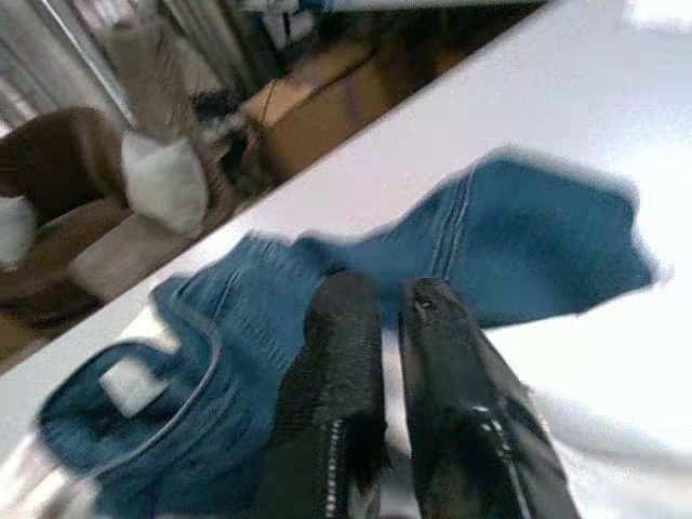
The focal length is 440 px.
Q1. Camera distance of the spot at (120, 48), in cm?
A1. 106 cm

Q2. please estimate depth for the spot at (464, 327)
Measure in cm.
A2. 7 cm

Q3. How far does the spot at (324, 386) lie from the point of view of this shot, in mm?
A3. 61 mm

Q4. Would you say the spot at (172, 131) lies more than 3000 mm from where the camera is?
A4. No

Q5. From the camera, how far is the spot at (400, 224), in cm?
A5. 31 cm

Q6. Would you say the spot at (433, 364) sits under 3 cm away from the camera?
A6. No

